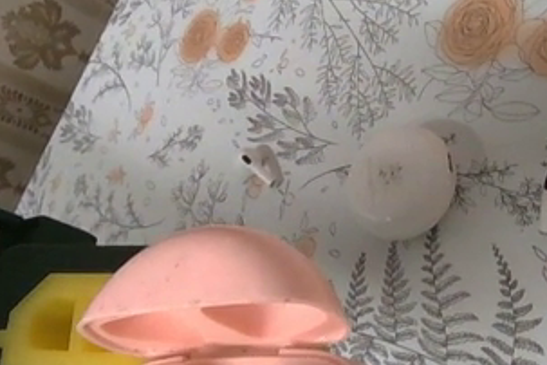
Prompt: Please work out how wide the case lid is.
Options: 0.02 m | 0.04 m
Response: 0.02 m

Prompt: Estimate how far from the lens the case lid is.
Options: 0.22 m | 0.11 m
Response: 0.11 m

